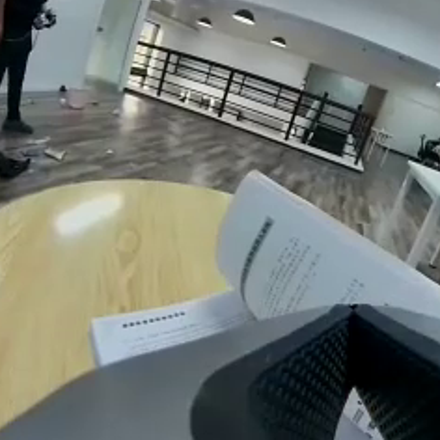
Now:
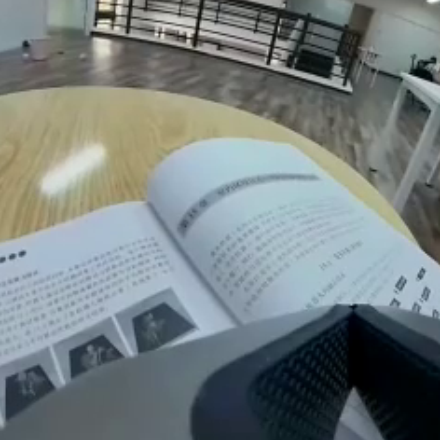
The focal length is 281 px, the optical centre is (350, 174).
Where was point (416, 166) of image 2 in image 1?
[421, 247]
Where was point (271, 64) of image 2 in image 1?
[288, 140]
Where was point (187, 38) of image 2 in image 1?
[210, 106]
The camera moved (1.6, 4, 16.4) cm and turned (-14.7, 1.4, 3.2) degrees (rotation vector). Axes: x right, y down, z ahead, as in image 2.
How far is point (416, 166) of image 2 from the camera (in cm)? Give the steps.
In image 1: (421, 247)
Lens distortion: small
With the camera's turn undone = (421, 247) rotated by (14.7, -1.4, -3.2) degrees = (414, 169)
Parallax in y = 169 - 166 = 3 px, too small to triangulate
Estimated depth: about 136.3 cm
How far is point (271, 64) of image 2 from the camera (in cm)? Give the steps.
In image 1: (288, 140)
Lens distortion: too large to triangulate
Estimated depth: about 432.1 cm
